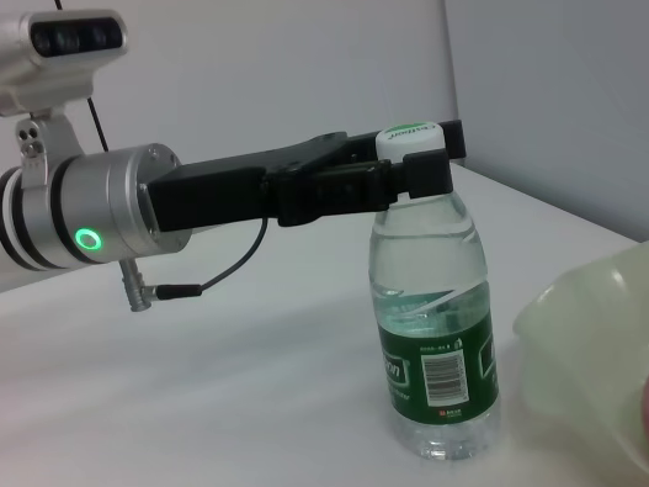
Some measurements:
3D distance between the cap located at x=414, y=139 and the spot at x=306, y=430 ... 199 millimetres
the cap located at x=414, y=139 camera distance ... 342 millimetres
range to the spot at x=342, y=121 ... 824 millimetres
